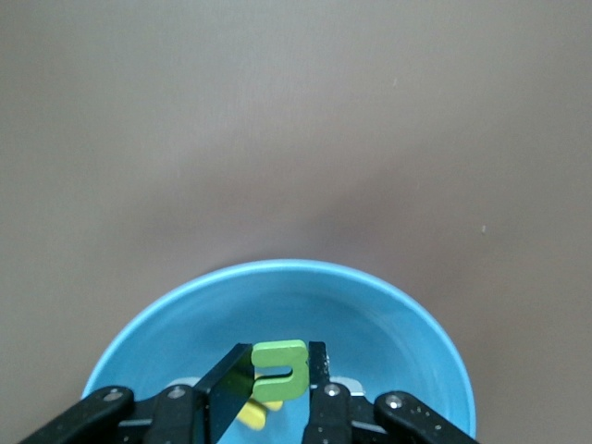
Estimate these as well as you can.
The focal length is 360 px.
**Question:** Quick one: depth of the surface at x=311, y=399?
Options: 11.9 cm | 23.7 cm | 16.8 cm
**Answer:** 11.9 cm

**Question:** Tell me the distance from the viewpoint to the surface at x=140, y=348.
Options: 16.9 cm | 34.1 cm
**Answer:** 16.9 cm

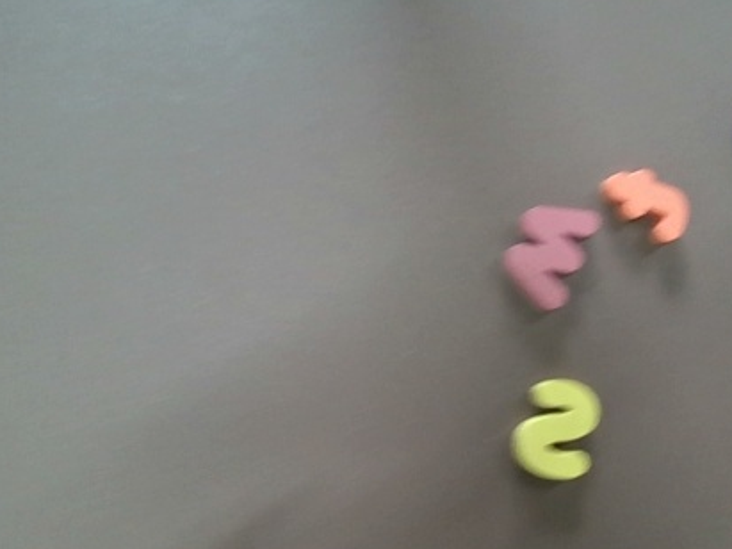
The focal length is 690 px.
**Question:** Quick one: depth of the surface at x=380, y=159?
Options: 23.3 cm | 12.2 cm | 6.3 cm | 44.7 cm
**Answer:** 23.3 cm

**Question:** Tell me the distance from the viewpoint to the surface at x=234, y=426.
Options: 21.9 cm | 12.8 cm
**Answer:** 21.9 cm

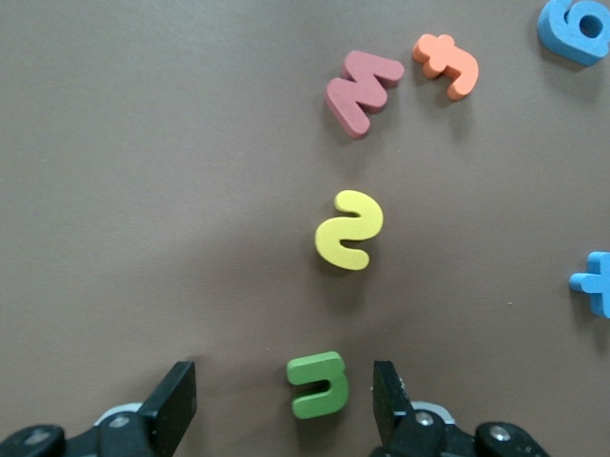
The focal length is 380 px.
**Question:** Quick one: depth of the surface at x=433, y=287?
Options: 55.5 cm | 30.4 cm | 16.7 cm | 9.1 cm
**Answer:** 16.7 cm

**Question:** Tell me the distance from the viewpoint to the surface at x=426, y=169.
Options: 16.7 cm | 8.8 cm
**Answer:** 16.7 cm

